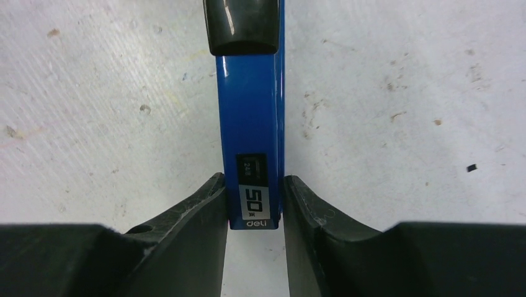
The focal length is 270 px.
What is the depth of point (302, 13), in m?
0.153
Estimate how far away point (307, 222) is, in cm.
8.2
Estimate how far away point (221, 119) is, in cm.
10.7
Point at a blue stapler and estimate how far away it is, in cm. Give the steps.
Location: (251, 118)
Edge pixels: (219, 115), (284, 115)
Size in pixels = 284 - 219 = 65 px
Actual size ≈ 2.6 cm
Depth = focal length · actual size / size in pixels = 270 · 2.6 / 65 = 10.8 cm
